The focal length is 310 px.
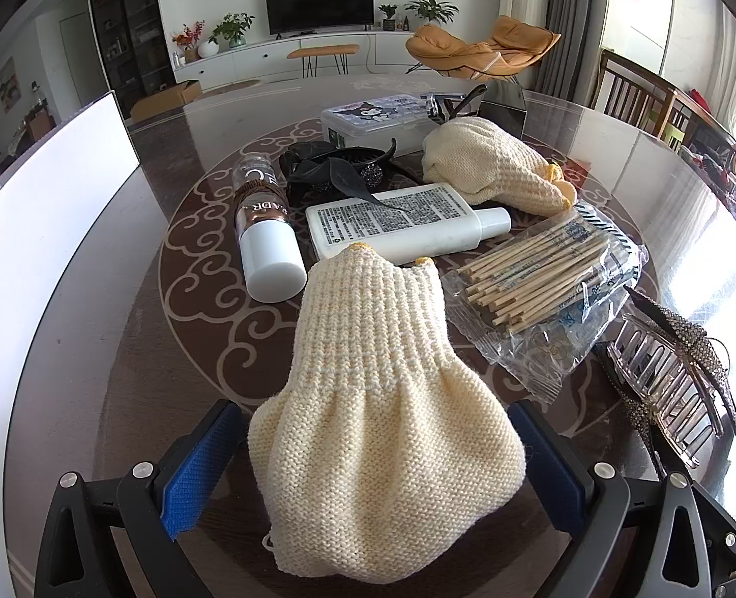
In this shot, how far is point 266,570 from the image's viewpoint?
0.247 ft

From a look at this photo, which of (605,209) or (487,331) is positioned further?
(605,209)

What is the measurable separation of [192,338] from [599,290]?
207 mm

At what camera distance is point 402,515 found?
0.06 meters

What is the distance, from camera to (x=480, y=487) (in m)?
0.06

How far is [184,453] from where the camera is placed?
0.228 ft

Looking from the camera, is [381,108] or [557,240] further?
[381,108]

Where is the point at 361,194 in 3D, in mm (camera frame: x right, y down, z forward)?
(-4, -55, 160)

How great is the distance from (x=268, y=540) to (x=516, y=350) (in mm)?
126

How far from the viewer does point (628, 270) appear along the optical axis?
134 millimetres

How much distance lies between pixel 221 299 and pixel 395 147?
0.14 metres

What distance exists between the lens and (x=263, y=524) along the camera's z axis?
0.283ft

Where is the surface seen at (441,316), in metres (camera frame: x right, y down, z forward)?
(0.022, 0.005, 0.091)

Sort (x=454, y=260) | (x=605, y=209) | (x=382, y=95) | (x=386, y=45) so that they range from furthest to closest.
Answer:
1. (x=386, y=45)
2. (x=382, y=95)
3. (x=605, y=209)
4. (x=454, y=260)

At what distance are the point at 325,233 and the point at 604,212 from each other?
22.0 cm

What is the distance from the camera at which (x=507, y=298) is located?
13.0 centimetres

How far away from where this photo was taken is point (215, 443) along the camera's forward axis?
0.08 meters

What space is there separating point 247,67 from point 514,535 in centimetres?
301.1

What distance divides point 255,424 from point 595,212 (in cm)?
21.0

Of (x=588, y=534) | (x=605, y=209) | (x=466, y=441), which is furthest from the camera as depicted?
(x=605, y=209)

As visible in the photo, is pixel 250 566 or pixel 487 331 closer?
pixel 250 566

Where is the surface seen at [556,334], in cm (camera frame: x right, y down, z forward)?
(8.9, 1.6, 12.8)

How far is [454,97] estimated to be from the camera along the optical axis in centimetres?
18.9
